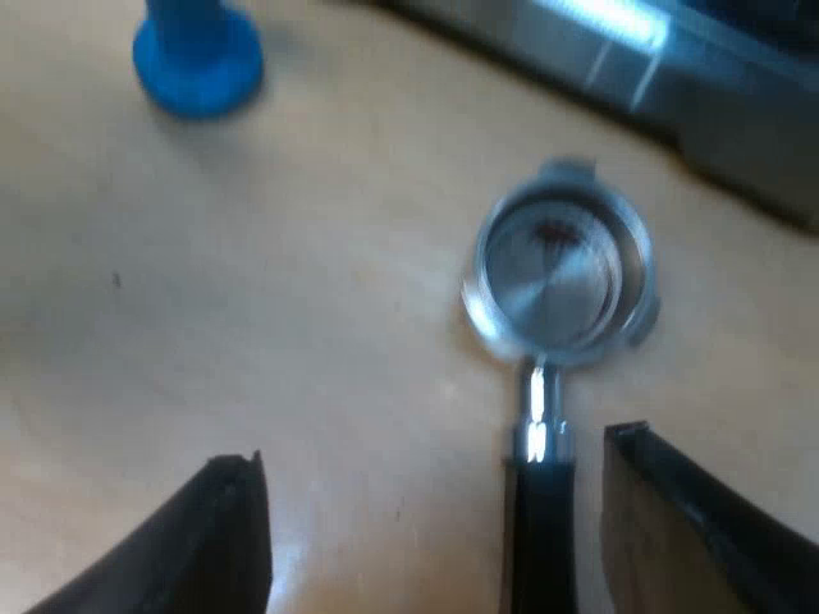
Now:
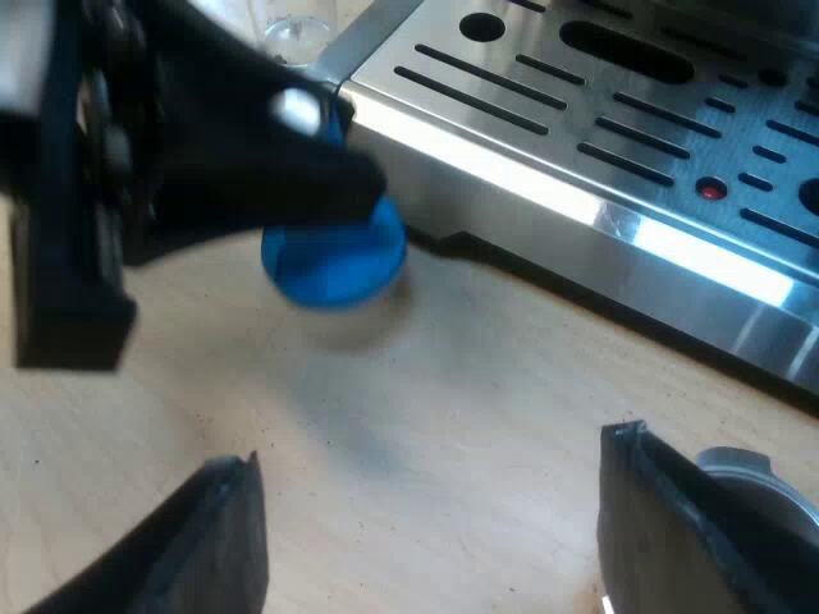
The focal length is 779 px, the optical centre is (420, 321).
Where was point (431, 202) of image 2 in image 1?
out of view
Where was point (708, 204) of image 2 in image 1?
out of view
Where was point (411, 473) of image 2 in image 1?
[302, 220]
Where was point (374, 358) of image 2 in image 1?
[257, 118]
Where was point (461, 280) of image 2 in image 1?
[332, 39]
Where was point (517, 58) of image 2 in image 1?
out of view
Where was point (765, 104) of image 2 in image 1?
out of view
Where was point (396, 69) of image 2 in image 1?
out of view
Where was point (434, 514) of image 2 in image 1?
[326, 252]
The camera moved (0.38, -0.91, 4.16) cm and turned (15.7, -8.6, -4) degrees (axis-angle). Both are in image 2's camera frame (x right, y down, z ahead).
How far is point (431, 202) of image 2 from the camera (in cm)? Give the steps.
Same point in image 1: out of view, so can't triangulate
Depth by eye ≈ 30.2 cm
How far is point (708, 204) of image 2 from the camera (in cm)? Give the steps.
Same point in image 1: out of view, so can't triangulate
Depth by eye ≈ 27.1 cm
